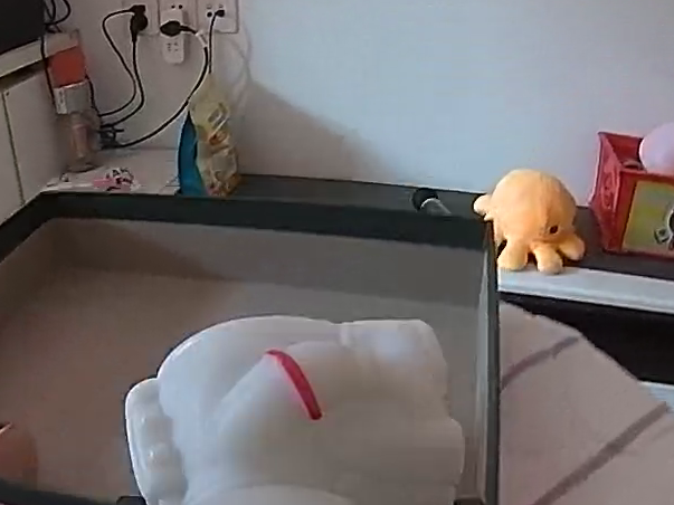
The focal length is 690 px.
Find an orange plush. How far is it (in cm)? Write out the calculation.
Pixel: (529, 211)
Endpoints: (511, 172), (554, 272)
Span in pixels = sqrt((554 - 511)^2 + (272 - 172)^2) = 109 px
True span ≈ 17.7 cm
Distance from the camera = focal length * true span / span in pixels = 690 * 17.7 / 109 = 112.0 cm
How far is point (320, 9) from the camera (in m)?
1.217
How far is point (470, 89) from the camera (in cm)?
123.6
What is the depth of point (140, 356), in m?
0.355
